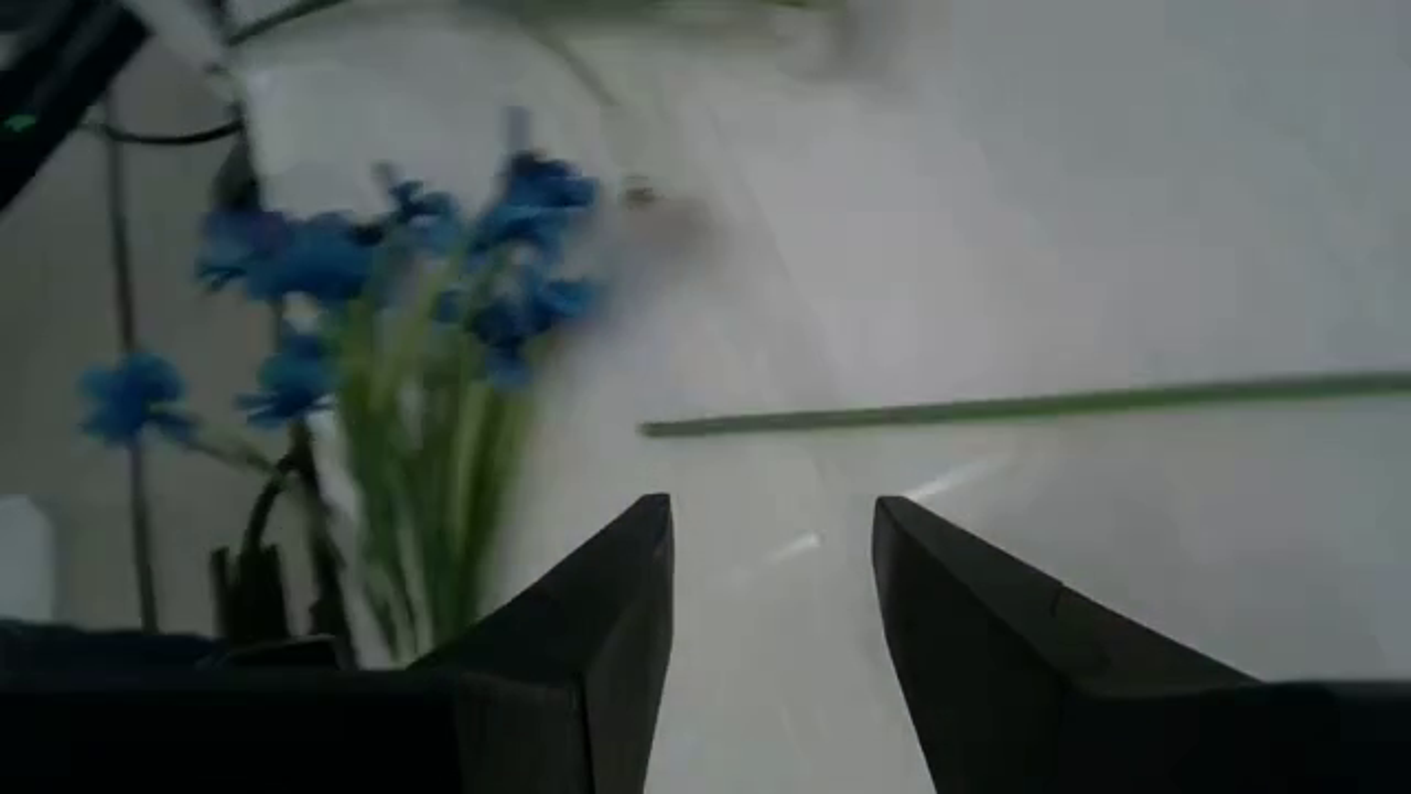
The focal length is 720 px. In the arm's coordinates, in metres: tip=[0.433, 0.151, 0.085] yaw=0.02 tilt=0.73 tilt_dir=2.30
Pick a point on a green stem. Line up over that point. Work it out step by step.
Green stem: at (1015, 406)
Going straight down, the gripper lands at: (926, 525)
Gap right in the picture ≈ 0.024 m
Gap up in the picture ≈ 0.029 m
Picture right, in the arm's axes = (cos(yaw), sin(yaw)) = (cos(0.02), sin(0.02)) = (1.000, 0.020)
Picture up, in the arm's axes = (-sin(yaw), cos(yaw)) = (-0.020, 1.000)
Move = gap right × picture right + gap up × picture up = 0.024 × (1.000, 0.020) + 0.029 × (-0.020, 1.000) = (0.023, 0.029) m
Target = tip + move = (0.433, 0.151) + (0.023, 0.029) = (0.456, 0.180) m
Length of the move = √(0.023² + 0.029²) = 0.037 m
Lined up before moving (within 0.02 m)? 0.037 ≥ 0.02, so no
